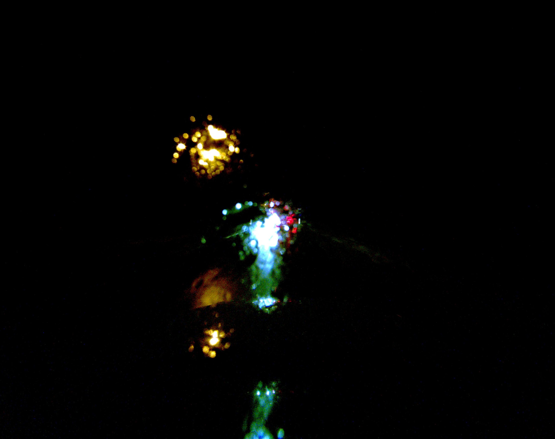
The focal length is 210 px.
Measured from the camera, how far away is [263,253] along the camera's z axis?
903cm

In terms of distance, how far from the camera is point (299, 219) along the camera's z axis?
40.5 meters

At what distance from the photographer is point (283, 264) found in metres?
6.95

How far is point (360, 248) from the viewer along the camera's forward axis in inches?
370

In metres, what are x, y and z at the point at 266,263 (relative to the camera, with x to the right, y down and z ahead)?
(-0.51, 1.51, 6.99)

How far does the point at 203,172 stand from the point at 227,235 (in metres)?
5.49

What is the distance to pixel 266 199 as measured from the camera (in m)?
71.7

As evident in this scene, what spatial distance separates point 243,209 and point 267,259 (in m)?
33.4

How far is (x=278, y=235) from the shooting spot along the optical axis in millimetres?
25346

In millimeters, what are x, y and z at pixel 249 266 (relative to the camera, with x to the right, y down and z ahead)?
(-1034, 1565, 6823)

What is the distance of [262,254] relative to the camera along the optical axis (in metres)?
8.78

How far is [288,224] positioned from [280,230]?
1228 mm

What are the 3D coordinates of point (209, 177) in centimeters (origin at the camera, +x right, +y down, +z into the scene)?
(-1824, -1018, 5258)

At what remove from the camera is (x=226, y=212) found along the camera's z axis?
53103 millimetres

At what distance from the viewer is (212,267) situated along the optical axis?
661 centimetres
